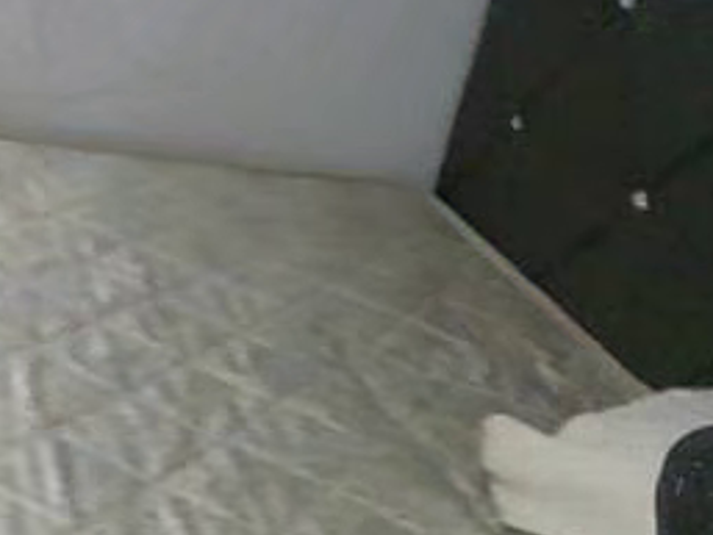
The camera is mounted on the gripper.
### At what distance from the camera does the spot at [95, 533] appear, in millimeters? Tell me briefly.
The distance from the camera to the spot at [95, 533] is 733 mm.

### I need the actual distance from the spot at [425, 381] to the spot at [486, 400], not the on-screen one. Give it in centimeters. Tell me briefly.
The 3D distance between the spot at [425, 381] and the spot at [486, 400] comes to 6.1 cm.

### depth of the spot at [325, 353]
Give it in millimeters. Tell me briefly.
The spot at [325, 353] is at a depth of 1088 mm.

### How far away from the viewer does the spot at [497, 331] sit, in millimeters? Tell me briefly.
Seen from the camera, the spot at [497, 331] lies at a depth of 1254 mm.

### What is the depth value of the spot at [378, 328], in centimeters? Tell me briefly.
The camera sees the spot at [378, 328] at a depth of 117.7 cm.

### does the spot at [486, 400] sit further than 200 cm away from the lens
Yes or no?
No

